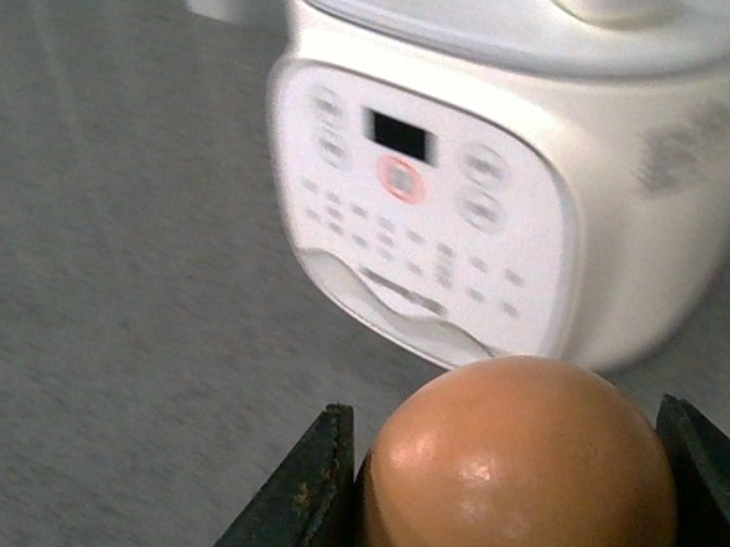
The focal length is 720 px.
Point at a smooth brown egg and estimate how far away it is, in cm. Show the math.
Position in the image: (515, 535)
Endpoints: (362, 509), (673, 532)
Span in the image = √((673 - 362)² + (532 - 509)²) = 312 px
Actual span ≈ 3.7 cm
Distance from the camera = focal length × actual span / span in the image = 720 × 3.7 / 312 = 8.5 cm
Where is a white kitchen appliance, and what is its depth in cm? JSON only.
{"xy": [531, 69], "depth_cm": 24.5}
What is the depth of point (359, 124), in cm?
29.0
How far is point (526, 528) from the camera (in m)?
0.08
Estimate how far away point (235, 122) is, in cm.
57.6
